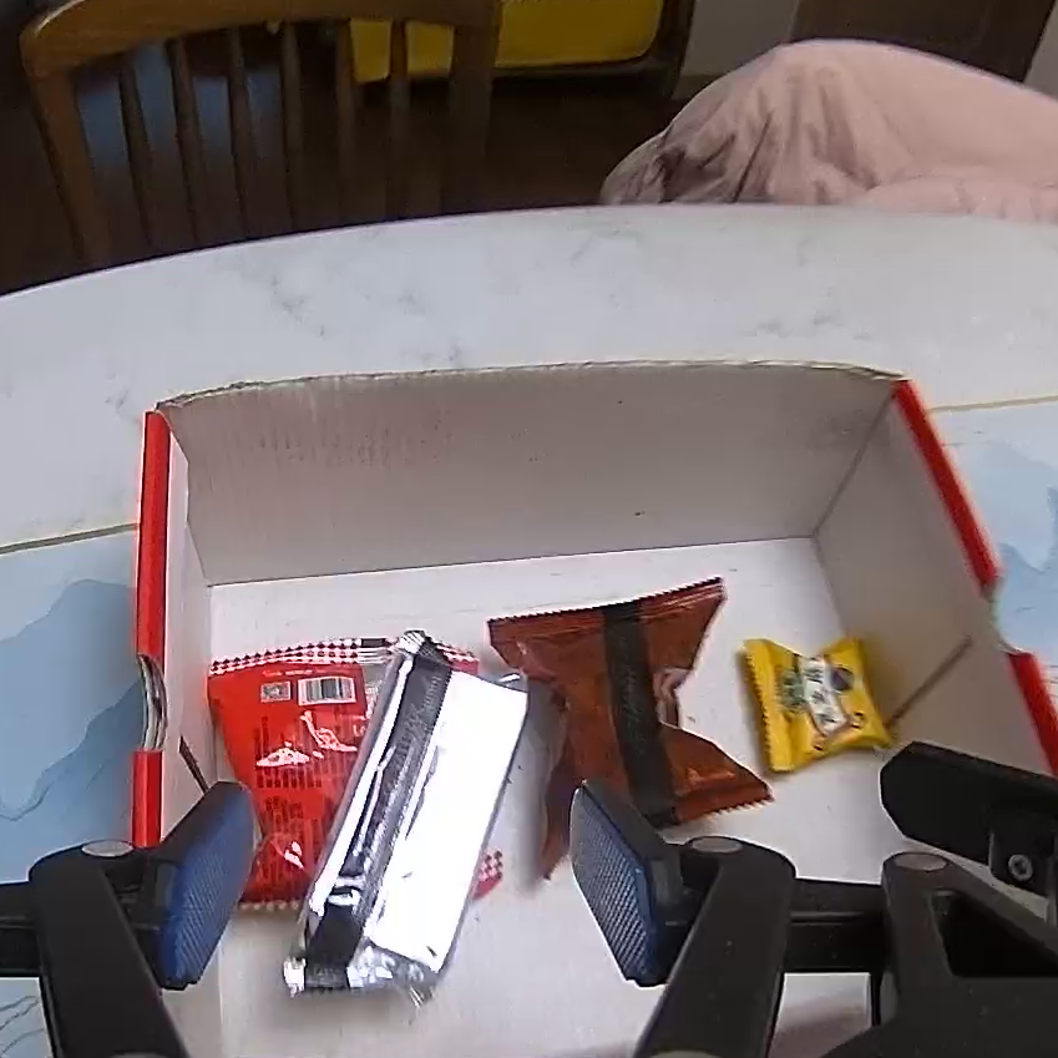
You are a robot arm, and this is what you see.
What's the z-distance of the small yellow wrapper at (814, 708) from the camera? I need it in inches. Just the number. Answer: 13.3
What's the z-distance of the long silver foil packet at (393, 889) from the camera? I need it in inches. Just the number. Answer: 10.6
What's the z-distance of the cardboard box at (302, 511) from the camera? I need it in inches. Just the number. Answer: 13.8
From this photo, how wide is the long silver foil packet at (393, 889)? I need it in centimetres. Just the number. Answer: 4.6
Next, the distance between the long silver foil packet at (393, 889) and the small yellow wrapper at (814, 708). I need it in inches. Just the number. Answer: 7.1
